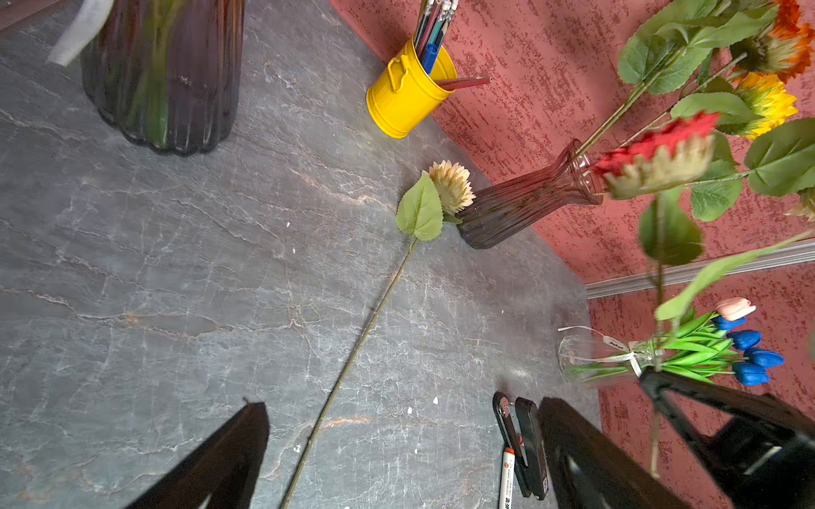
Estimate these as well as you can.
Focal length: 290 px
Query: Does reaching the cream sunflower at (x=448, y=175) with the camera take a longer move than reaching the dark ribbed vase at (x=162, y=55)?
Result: yes
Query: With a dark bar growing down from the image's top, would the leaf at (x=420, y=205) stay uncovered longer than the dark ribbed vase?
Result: yes
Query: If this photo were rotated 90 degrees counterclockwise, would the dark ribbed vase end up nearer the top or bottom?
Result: bottom
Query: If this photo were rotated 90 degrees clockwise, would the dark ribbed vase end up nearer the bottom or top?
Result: top
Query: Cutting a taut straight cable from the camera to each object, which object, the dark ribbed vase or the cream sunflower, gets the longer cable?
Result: the cream sunflower
